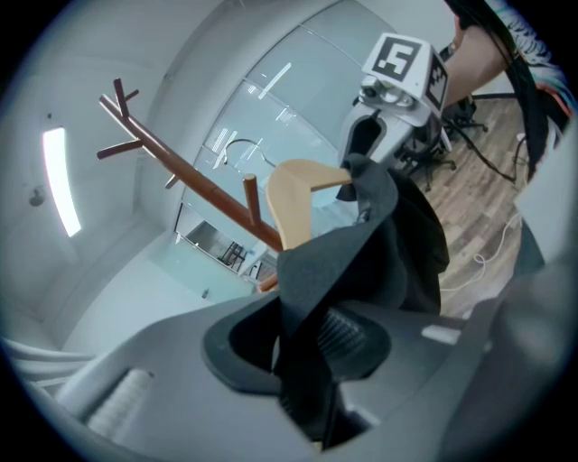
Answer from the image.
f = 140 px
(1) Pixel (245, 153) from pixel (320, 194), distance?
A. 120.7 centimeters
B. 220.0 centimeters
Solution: A. 120.7 centimeters
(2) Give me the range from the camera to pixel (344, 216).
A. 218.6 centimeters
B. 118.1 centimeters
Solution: B. 118.1 centimeters
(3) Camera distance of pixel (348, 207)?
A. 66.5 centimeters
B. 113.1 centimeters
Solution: B. 113.1 centimeters
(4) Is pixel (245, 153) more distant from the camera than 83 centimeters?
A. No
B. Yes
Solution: B. Yes
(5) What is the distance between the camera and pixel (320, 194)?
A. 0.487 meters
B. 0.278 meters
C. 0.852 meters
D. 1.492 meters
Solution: D. 1.492 meters
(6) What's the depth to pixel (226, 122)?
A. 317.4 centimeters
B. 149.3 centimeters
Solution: B. 149.3 centimeters
